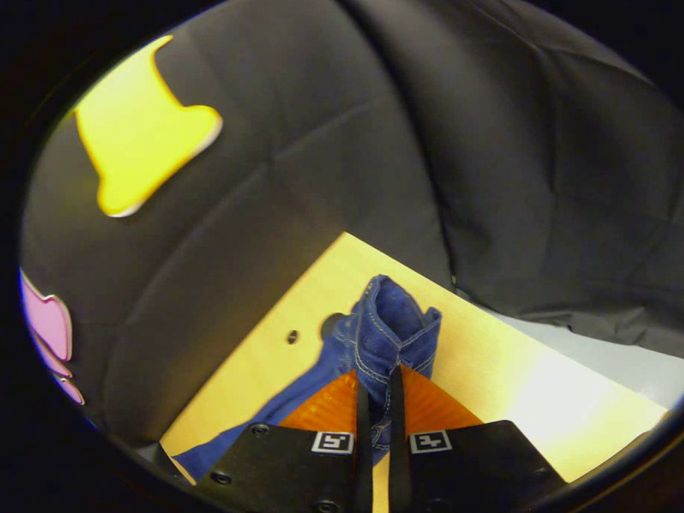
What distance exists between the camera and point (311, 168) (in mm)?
355

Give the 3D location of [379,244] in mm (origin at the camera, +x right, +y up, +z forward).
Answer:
(86, 30, 542)

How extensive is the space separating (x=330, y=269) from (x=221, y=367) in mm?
355

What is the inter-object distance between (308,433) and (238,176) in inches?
13.01

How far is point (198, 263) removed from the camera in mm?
316

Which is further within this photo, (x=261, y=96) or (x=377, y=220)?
(x=377, y=220)

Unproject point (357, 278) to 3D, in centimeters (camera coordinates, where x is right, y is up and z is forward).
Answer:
(2.4, -4.0, 37.6)

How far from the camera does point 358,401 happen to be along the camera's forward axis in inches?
3.66

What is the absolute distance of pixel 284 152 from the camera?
0.314 metres

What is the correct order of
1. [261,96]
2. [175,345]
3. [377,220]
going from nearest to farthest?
[261,96] → [175,345] → [377,220]

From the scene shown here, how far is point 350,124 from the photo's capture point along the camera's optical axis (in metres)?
0.349

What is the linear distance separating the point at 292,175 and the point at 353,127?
5.62 inches

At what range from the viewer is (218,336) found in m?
0.406

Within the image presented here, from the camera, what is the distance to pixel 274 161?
0.315m

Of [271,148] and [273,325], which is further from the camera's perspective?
[273,325]

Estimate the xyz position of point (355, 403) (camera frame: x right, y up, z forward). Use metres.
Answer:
(0.004, -0.077, 0.092)

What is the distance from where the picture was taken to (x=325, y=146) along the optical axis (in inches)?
13.70

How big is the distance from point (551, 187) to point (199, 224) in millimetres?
605

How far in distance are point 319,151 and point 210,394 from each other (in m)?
0.612

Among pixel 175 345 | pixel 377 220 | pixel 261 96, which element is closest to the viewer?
pixel 261 96

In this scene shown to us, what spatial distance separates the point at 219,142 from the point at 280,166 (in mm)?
104

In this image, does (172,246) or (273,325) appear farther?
(273,325)

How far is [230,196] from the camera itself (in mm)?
304
